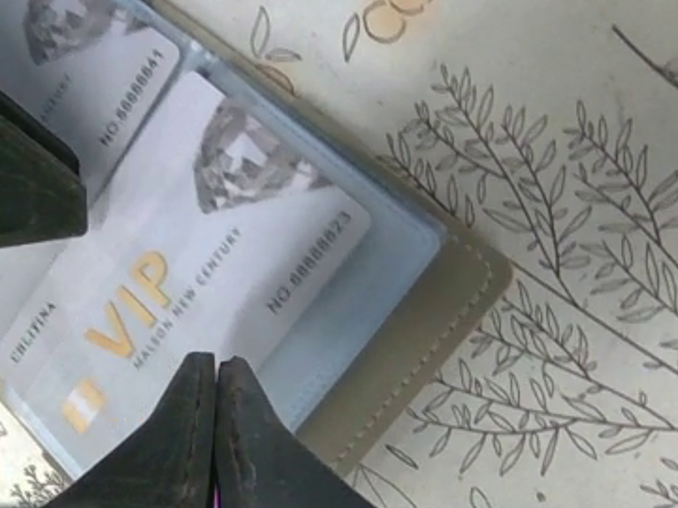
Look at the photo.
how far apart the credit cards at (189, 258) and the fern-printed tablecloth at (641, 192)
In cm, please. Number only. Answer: 9.1
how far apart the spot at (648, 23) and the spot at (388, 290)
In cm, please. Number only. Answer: 7.1
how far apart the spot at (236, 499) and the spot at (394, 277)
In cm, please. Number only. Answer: 9.2
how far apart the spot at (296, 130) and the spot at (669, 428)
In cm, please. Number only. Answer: 9.5
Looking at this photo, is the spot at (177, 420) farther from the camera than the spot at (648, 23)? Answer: no
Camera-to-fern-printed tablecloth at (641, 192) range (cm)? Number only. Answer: 16.7
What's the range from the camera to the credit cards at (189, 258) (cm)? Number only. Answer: 17.2
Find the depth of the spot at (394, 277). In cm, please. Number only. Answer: 16.9
